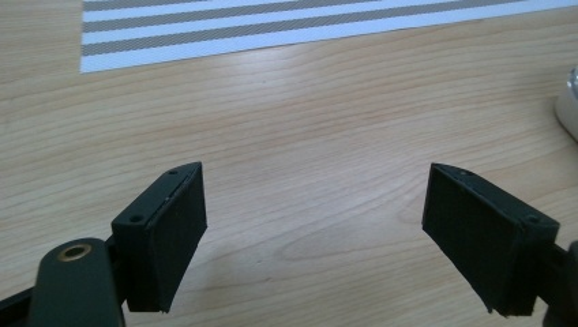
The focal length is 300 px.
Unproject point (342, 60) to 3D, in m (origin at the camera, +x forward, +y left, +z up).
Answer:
(0.193, -0.035, 0.068)

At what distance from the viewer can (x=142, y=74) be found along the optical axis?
6.81 inches

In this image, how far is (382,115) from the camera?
0.17 m

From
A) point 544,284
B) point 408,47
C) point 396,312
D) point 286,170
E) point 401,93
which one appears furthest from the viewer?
point 408,47

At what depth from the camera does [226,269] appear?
0.12 meters

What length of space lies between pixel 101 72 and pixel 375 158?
0.536 ft

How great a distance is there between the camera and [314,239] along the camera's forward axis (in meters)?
0.13

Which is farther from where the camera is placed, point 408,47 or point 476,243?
point 408,47

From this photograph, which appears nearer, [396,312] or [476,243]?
[476,243]

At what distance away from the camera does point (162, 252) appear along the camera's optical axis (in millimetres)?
67

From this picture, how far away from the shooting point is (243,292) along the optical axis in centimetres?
11.8

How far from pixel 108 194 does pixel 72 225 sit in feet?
0.06

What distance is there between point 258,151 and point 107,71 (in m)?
0.10

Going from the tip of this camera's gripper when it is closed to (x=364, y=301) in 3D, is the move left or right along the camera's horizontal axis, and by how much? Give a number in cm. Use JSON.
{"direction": "right", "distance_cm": 2.1}

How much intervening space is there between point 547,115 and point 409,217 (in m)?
0.13

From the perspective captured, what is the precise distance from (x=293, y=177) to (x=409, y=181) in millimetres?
59

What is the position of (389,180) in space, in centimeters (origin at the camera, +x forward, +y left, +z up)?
(15.0, -5.1, -0.8)

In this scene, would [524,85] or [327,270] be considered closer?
[327,270]

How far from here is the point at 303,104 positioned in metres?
0.17

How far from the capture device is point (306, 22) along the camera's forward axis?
0.21 meters

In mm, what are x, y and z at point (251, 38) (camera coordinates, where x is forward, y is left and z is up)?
(197, 25, 83)

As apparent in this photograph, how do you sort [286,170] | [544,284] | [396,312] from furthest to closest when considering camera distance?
[286,170] > [396,312] > [544,284]

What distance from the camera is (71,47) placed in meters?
0.18

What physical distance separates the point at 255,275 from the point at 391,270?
5.8cm

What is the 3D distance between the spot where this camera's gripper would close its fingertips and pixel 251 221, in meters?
0.04

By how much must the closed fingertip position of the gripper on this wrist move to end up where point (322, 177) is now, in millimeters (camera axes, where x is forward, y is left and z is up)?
(34, -7, 0)

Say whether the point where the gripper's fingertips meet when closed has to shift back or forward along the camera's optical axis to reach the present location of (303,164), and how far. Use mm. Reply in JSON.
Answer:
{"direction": "forward", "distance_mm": 37}
